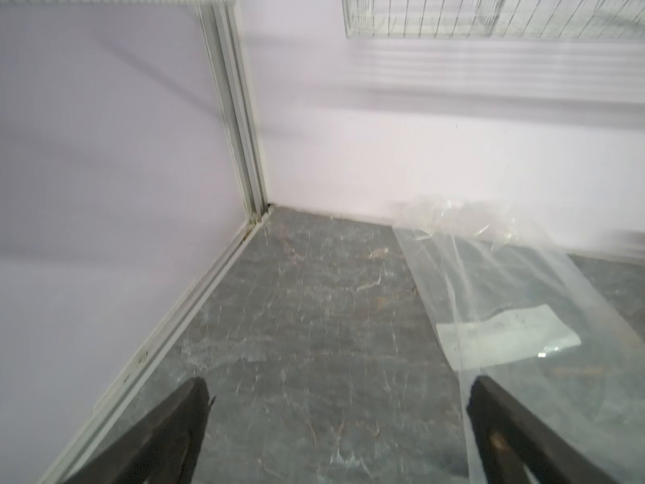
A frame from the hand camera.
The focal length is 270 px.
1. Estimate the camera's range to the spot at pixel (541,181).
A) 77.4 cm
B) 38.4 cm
B
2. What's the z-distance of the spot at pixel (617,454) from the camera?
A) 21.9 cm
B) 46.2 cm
A
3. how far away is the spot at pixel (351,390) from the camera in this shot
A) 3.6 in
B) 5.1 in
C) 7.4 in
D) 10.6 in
D
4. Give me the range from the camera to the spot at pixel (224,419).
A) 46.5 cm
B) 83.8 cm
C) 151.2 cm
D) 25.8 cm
D
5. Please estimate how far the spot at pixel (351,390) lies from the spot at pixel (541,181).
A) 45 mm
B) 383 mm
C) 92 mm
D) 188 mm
B
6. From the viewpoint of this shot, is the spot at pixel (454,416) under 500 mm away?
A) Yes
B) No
A
